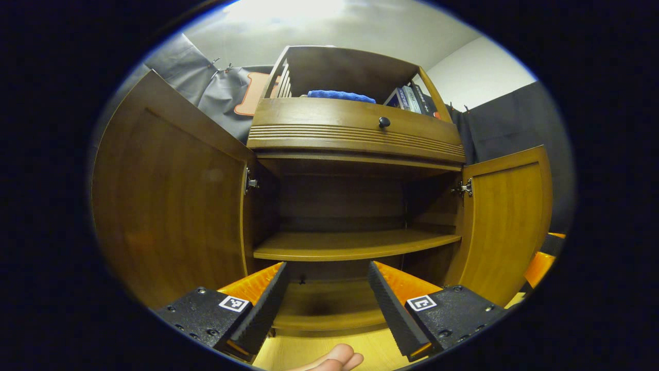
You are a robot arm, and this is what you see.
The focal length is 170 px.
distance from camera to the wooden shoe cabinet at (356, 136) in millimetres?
303 millimeters
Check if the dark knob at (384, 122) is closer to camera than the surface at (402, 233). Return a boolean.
true
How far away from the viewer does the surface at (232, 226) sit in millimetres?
218 millimeters
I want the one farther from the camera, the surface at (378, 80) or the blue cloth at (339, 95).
the surface at (378, 80)
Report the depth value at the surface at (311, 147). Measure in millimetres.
288 millimeters
